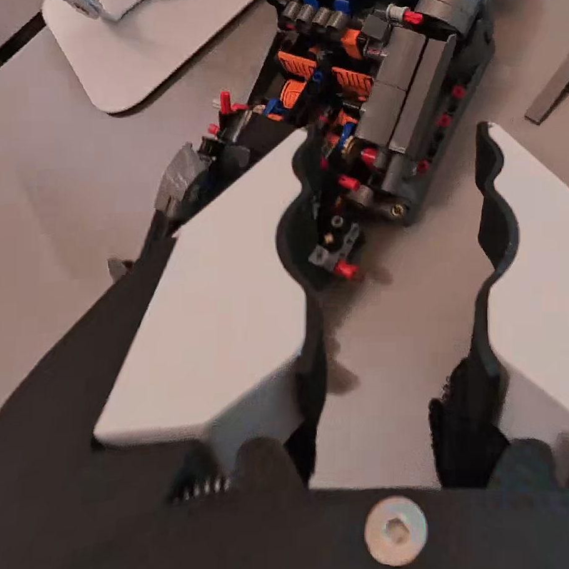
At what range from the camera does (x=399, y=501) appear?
0.06m

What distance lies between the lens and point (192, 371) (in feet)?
0.25

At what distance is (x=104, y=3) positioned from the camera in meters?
0.36

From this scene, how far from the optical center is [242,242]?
0.10 metres

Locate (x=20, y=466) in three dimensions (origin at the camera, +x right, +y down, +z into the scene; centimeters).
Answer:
(-2.8, 1.9, 7.2)

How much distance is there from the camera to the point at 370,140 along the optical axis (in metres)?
0.19

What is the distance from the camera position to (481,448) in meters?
0.19

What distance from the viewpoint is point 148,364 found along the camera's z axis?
0.260 feet

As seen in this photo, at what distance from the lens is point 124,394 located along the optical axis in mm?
77

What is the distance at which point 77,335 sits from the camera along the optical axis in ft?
0.28

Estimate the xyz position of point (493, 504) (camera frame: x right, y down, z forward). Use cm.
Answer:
(2.2, 2.2, 5.3)
